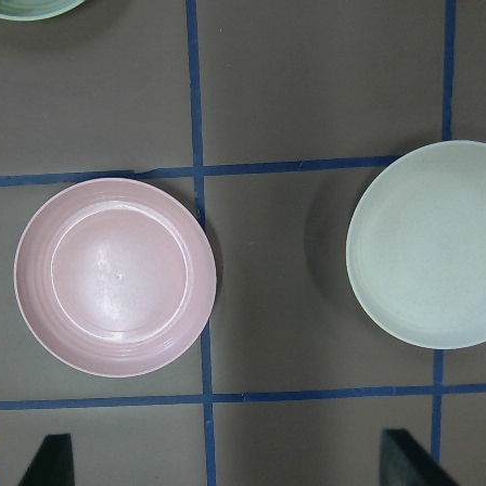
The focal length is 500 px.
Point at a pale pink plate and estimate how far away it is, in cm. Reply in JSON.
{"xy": [114, 265], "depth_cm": 52.2}
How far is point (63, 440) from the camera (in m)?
0.140
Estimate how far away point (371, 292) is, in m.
0.506
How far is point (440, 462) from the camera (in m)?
0.546
